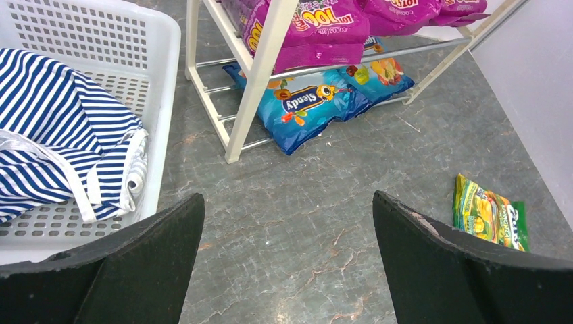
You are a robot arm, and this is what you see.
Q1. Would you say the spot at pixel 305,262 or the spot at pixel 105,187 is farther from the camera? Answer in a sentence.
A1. The spot at pixel 305,262 is farther.

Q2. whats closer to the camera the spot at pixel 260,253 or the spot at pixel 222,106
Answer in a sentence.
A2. It's the spot at pixel 260,253.

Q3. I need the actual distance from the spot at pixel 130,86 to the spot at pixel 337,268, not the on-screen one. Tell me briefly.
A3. ~43 cm

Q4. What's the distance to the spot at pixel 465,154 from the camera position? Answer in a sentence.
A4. The spot at pixel 465,154 sits about 67 cm away.

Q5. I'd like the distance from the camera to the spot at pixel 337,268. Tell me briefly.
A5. Roughly 44 cm from the viewpoint.

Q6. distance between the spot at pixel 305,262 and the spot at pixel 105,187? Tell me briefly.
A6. approx 28 cm

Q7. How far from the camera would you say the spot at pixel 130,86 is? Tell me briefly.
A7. Around 46 cm.

